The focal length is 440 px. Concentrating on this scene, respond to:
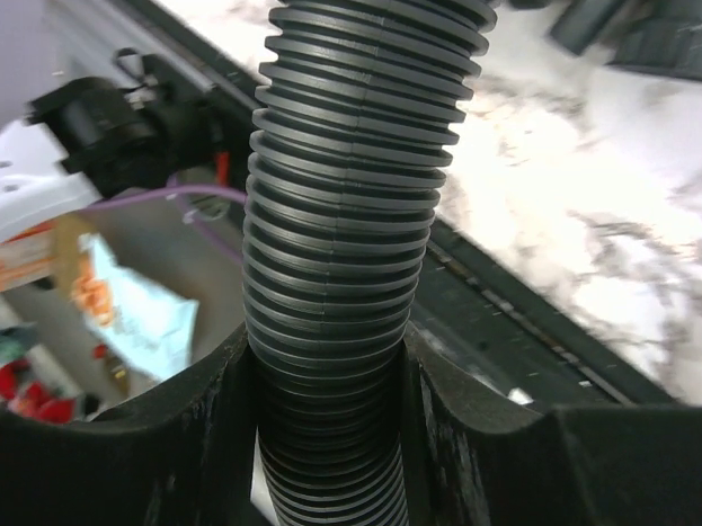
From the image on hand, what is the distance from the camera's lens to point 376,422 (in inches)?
4.42

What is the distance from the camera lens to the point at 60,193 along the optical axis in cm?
32.9

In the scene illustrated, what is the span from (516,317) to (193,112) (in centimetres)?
33.7

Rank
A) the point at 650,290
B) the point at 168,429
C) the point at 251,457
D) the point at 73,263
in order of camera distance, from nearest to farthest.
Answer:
the point at 168,429
the point at 251,457
the point at 650,290
the point at 73,263

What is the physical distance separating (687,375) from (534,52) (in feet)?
0.754

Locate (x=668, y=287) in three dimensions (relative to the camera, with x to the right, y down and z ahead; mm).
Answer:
(198, 15, 273)

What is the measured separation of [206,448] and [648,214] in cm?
28.3

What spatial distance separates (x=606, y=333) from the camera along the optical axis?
306 millimetres

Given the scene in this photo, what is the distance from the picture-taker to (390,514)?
4.89 inches

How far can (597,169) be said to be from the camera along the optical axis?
27.0cm

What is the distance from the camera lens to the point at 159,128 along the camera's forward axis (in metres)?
0.387

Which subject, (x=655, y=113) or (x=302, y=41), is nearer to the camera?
(x=302, y=41)

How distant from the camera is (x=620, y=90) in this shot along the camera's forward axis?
0.249 meters

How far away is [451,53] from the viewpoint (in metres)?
0.084

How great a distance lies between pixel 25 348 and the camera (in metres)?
1.784

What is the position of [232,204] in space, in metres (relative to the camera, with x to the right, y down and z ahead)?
(-0.127, -0.063, 0.475)

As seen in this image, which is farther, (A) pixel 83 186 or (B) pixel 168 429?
(A) pixel 83 186

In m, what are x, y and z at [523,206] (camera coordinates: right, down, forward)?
(0.119, -0.039, 0.305)

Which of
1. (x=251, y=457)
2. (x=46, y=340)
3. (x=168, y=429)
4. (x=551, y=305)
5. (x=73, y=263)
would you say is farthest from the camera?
(x=46, y=340)

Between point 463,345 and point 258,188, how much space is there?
32.0cm

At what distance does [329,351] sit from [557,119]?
0.244 m

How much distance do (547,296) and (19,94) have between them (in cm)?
67.0

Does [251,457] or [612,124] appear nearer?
[251,457]
